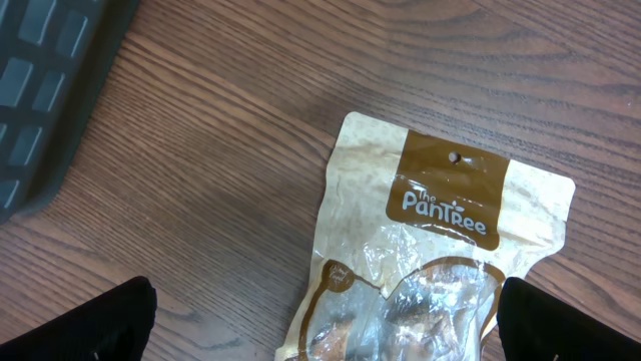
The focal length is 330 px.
distance from camera to the surface at column 236, row 256	9.3 inches
the surface at column 441, row 70 z-depth	8.6 inches
the surface at column 415, row 260 / the surface at column 553, row 256 distance	3.9 inches
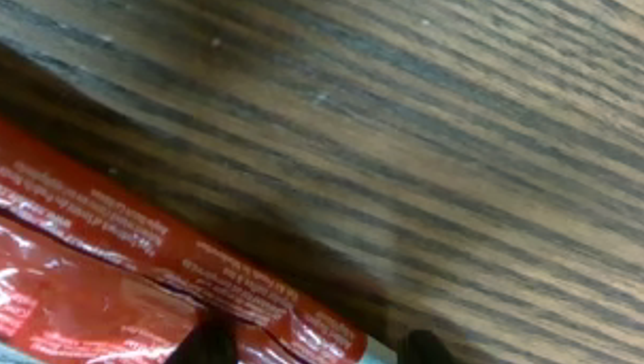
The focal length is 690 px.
distance from camera to the surface at column 317, row 143	3.7 inches
the surface at column 302, row 126 z-depth	3.6 inches
the surface at column 317, row 143 / the surface at column 232, row 226 distance	0.7 inches
